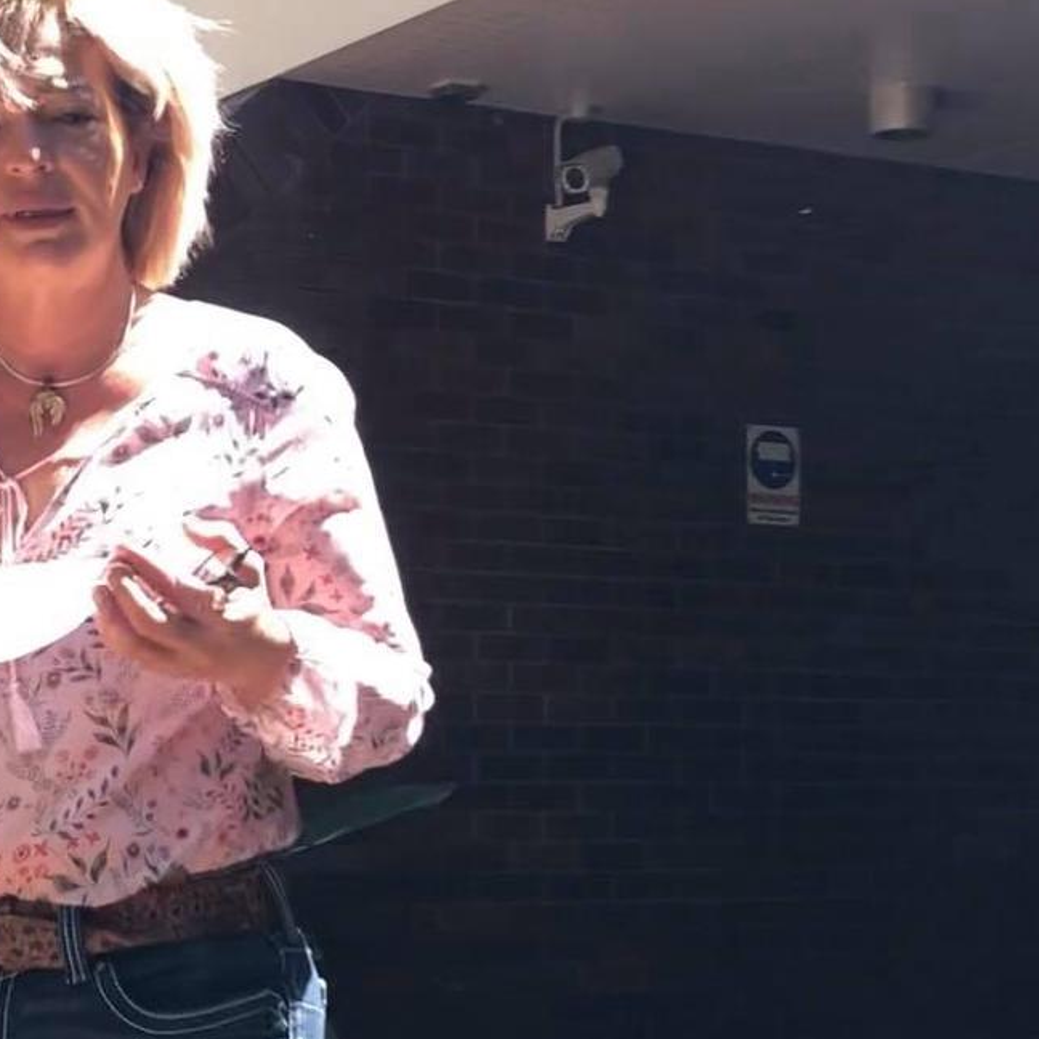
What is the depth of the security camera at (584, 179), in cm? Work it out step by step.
Opposite edges: (570, 116), (557, 242)
True size: about 34.1 cm
Size in pixels = sqrt((570 - 557)^2 + (242 - 116)^2) = 127 px
Focal length: about 2440 px
Distance = focal length * true size / size in pixels = 2440 * 34.1 / 127 = 655.1 cm
